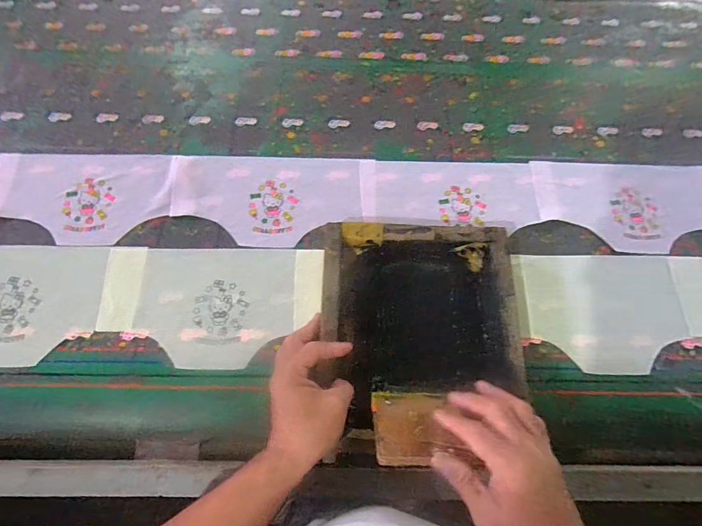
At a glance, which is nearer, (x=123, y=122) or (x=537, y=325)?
(x=537, y=325)

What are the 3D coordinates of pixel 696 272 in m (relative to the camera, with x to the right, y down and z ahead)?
(0.507, 0.015, 0.586)

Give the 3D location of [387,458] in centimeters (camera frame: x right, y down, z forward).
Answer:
(3.7, 20.1, 39.1)

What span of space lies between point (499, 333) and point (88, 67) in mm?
812

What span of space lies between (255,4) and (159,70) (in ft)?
0.784

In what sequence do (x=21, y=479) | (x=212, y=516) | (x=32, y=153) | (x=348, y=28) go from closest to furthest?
(x=212, y=516)
(x=21, y=479)
(x=32, y=153)
(x=348, y=28)

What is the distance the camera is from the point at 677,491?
19.53 inches

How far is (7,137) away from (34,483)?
20.83 inches

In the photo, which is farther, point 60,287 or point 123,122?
point 123,122

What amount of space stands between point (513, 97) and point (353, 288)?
462mm

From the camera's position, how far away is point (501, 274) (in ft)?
1.689

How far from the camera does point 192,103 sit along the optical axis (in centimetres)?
65.6

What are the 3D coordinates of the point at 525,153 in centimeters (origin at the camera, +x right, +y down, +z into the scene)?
(28.7, -18.2, 65.1)

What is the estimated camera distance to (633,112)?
70.2 cm

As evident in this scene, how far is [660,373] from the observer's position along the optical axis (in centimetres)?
52.6

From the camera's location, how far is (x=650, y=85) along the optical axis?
0.731m

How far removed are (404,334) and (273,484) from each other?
0.252 m

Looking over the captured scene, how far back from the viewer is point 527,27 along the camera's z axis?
760mm

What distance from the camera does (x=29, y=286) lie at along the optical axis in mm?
518

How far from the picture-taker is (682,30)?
0.789 metres

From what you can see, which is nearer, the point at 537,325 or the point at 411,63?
the point at 537,325

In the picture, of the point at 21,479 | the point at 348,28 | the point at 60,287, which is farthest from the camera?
the point at 348,28

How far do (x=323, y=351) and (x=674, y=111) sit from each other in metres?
0.763
